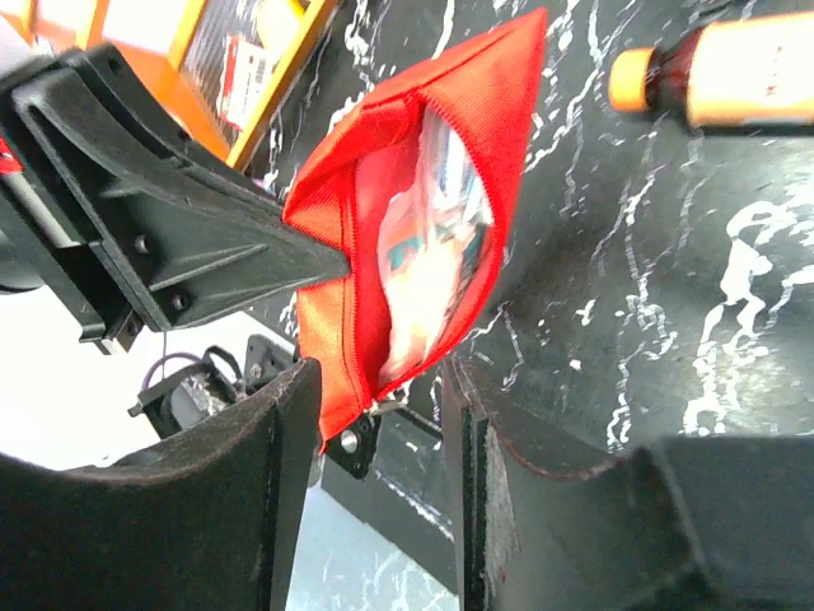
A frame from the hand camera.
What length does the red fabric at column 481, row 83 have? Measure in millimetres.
Estimated 167 millimetres.

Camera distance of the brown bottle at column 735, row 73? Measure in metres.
It's 0.210 metres away.

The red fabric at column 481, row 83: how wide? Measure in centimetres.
8.4 centimetres

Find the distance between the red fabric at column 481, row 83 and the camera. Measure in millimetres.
About 174 millimetres.

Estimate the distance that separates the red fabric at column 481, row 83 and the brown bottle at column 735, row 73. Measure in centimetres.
roughly 12.1 centimetres

